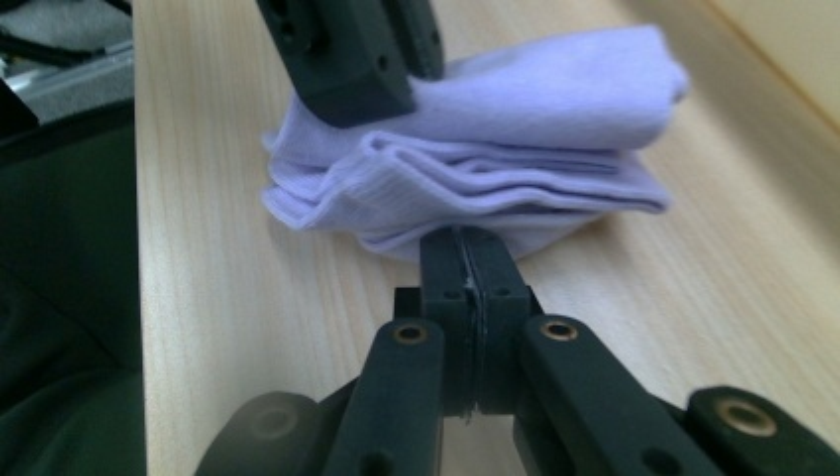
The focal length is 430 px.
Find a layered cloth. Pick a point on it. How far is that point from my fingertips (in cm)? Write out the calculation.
Where the fingertips would meet: pixel (453, 262), depth ≈ 11.2 cm
Layered cloth: pixel (496, 167), depth ≈ 8.7 cm
Forward = object depth - fingertip depth = 8.7 - 11.2 = -2.5 cm
Right of the fingertips ≈ 0.7 cm
Down from the fingertips ≈ -2.1 cm
Total distance = √(forward² + right² + down²) = √((-2.5)² + 0.7² + (-2.1)²) = 3.3 cm
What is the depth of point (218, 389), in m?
0.111
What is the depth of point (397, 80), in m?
0.084
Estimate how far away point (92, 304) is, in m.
0.241
